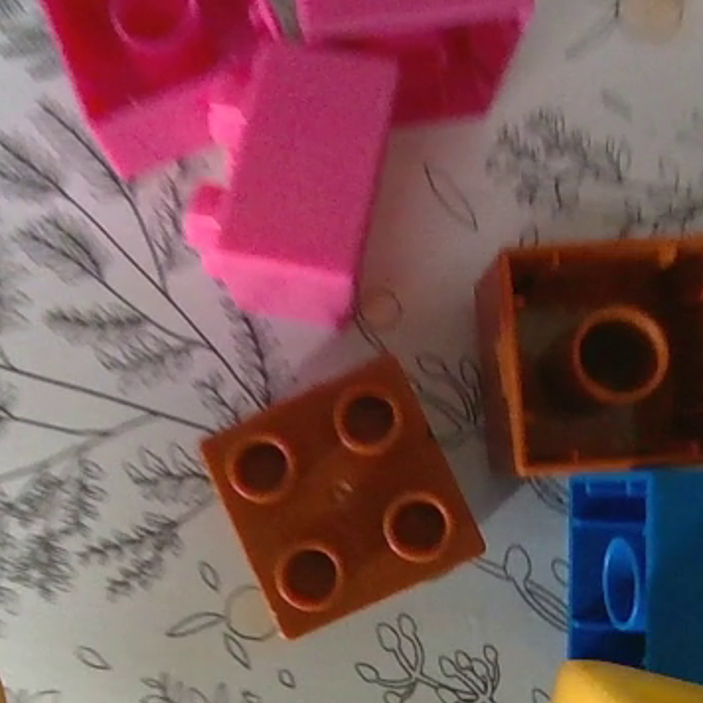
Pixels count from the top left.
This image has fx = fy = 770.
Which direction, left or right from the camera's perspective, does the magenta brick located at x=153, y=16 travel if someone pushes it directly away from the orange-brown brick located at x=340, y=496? Left.
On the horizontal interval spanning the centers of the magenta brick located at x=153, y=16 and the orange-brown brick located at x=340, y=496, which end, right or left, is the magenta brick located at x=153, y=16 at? Left.
